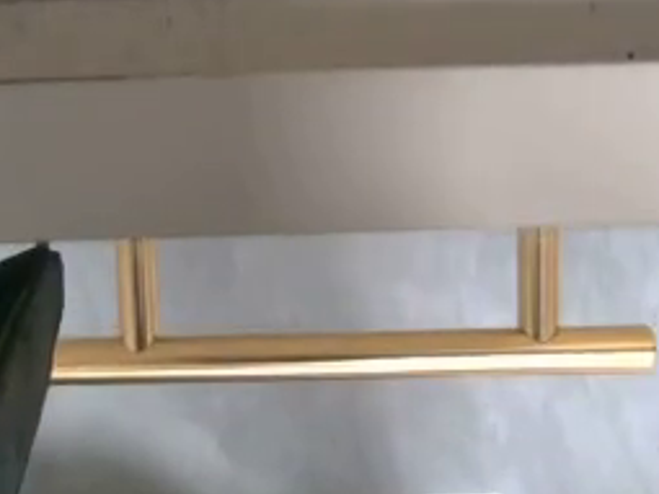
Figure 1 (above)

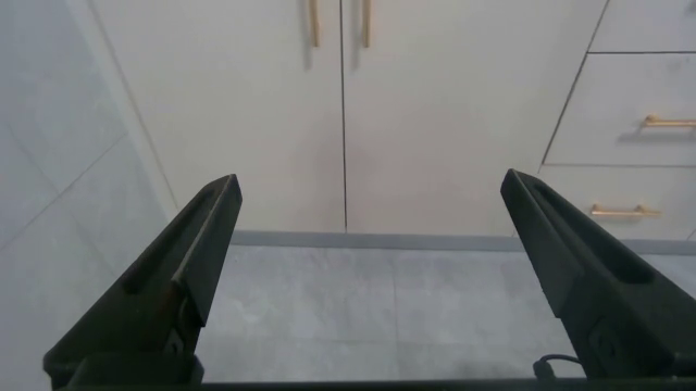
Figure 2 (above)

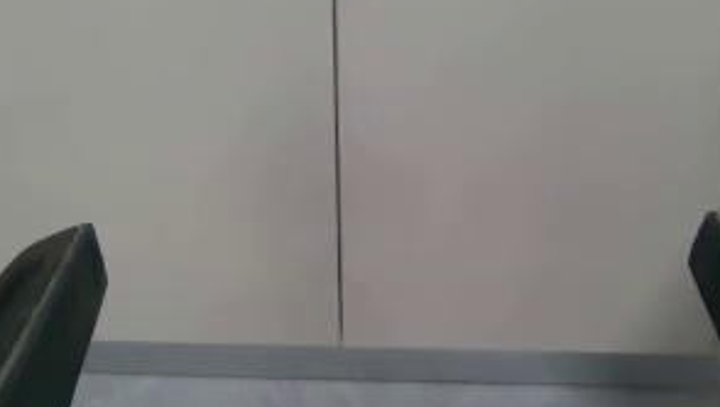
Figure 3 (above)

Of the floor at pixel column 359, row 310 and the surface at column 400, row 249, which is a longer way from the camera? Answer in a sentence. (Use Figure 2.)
Depth comparison of the floor at pixel column 359, row 310 and the surface at column 400, row 249: the farther is the surface at column 400, row 249.
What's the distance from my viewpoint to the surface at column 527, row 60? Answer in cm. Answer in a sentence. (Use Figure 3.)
The distance between the camera and the surface at column 527, row 60 comes out to 69.5 cm.
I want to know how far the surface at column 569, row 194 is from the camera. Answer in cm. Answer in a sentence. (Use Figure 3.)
Relative to the camera, the surface at column 569, row 194 sits at a depth of 77.6 cm.
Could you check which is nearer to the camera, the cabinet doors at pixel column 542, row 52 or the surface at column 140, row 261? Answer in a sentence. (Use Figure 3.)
Depth-wise, of the cabinet doors at pixel column 542, row 52 and the surface at column 140, row 261, the nearer is the cabinet doors at pixel column 542, row 52.
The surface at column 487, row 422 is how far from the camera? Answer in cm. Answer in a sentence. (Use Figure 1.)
Seen from the camera, the surface at column 487, row 422 lies at a depth of 65.5 cm.
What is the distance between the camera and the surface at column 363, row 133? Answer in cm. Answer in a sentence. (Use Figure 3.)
The distance between the lens and the surface at column 363, row 133 is 74.4 cm.
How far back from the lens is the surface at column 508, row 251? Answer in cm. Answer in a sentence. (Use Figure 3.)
The surface at column 508, row 251 sits 82.1 cm from the camera.
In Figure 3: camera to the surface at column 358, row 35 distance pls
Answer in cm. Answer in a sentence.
Measured from the camera, the surface at column 358, row 35 is 68.7 cm away.
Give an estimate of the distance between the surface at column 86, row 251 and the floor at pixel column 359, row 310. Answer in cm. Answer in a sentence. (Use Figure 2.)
The Euclidean distance from the surface at column 86, row 251 to the floor at pixel column 359, row 310 measures 59.3 cm.
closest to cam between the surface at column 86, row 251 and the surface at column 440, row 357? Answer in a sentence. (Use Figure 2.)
Between the surface at column 86, row 251 and the surface at column 440, row 357, the lens is nearest to the surface at column 86, row 251.
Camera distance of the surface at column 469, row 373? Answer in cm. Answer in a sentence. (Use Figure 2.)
The surface at column 469, row 373 has a depth from the camera of 74.7 cm.
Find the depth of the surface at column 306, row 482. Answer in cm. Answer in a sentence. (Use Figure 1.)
Seen from the camera, the surface at column 306, row 482 lies at a depth of 66.1 cm.
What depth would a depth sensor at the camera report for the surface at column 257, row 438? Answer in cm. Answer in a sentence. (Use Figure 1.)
Looking through the camera, the surface at column 257, row 438 is about 65.7 cm away.
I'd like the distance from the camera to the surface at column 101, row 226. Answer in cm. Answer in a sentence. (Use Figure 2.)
The estimated depth of the surface at column 101, row 226 from the camera is 68.0 cm.
